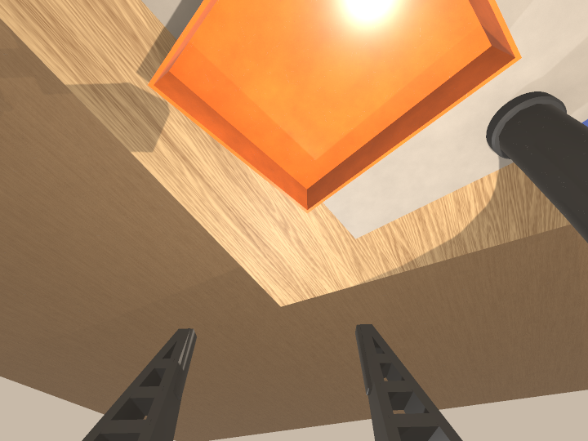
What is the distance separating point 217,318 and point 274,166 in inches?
90.37

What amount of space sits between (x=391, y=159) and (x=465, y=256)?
1.778m

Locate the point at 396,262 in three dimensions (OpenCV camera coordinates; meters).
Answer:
(0.210, 0.086, 0.628)

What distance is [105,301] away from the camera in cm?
236.4

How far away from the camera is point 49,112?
1373 millimetres

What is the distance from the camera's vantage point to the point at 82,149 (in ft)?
4.905

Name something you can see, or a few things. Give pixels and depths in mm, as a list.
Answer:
- bin (328, 80): 391 mm

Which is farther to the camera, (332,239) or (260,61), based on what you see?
(332,239)

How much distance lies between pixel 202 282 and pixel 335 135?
196.3 centimetres

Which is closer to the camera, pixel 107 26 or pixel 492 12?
pixel 492 12

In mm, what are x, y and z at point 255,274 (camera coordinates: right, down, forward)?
(-84, 117, 663)

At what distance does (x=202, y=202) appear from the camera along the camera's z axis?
0.533 m

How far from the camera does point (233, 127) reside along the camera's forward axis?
1.414 ft

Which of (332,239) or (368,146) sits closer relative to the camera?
(368,146)

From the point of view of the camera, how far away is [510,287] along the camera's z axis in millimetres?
2144

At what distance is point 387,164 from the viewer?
1.553 ft

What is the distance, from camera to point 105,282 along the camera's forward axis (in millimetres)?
2198

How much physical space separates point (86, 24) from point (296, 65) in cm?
25.0
